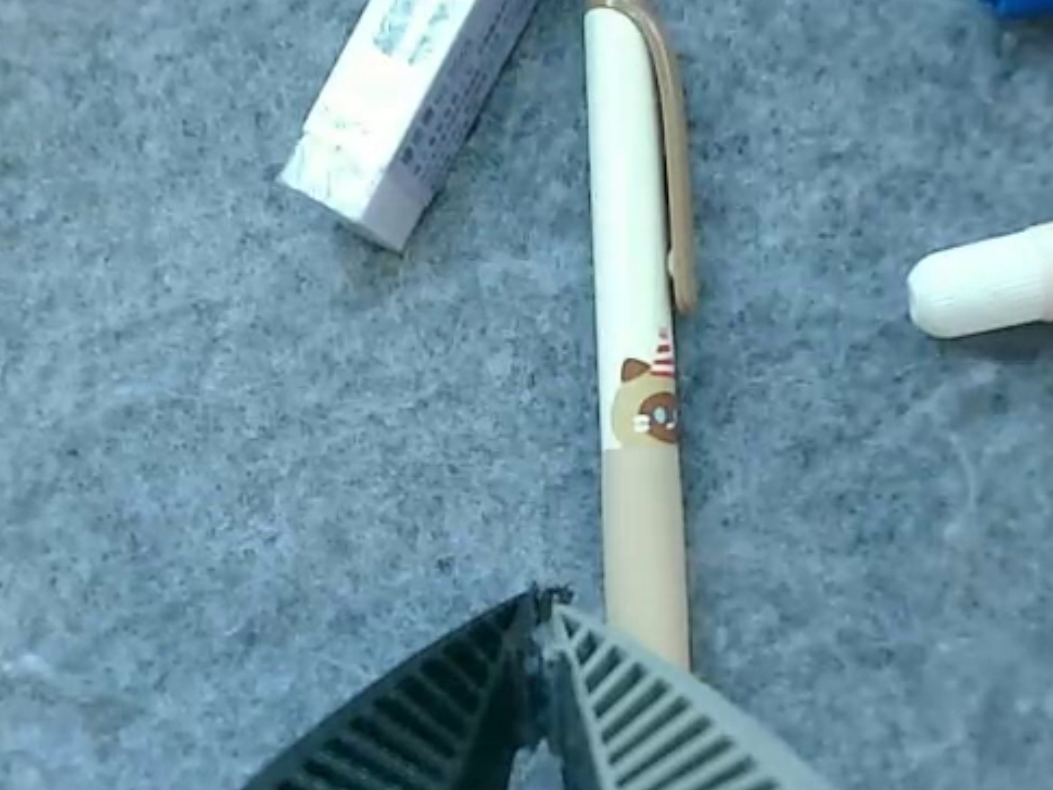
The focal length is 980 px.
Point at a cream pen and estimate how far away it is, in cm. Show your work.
Location: (639, 337)
Edges: (596, 308), (691, 305)
Span in pixels = sqrt((691 - 596)**2 + (308 - 305)**2) = 95 px
Real span ~ 1.3 cm
Distance from the camera = focal length * real span / span in pixels = 980 * 1.3 / 95 = 13.4 cm
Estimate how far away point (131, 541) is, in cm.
15.4
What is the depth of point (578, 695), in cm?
10.4
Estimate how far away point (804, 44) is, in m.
0.143
